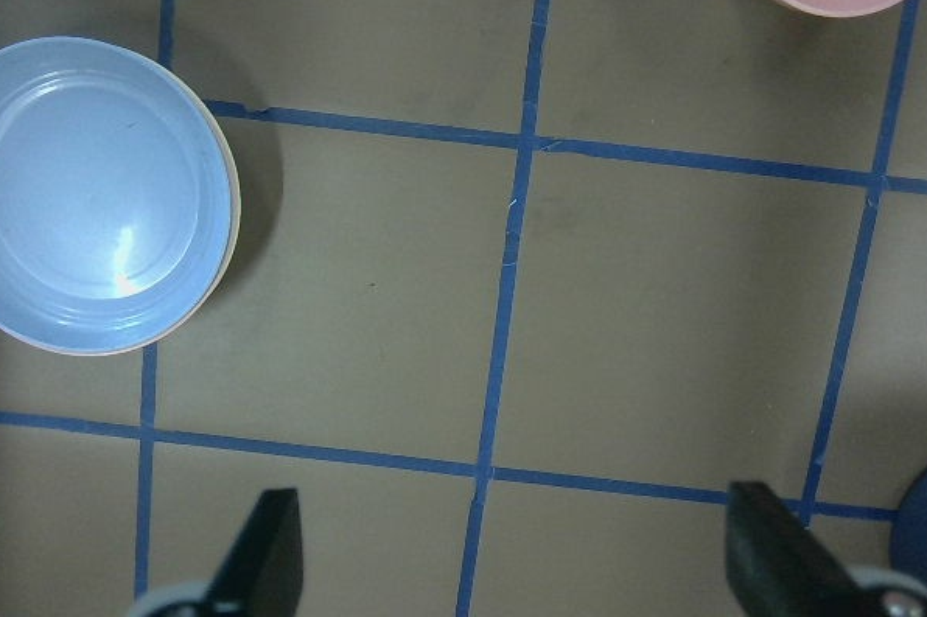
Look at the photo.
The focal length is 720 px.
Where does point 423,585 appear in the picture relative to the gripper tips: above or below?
below
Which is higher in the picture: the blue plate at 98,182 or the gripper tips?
the blue plate at 98,182
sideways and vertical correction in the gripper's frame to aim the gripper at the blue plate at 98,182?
left 10.1 inches, up 2.7 inches
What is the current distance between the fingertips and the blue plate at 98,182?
roughly 16.9 inches
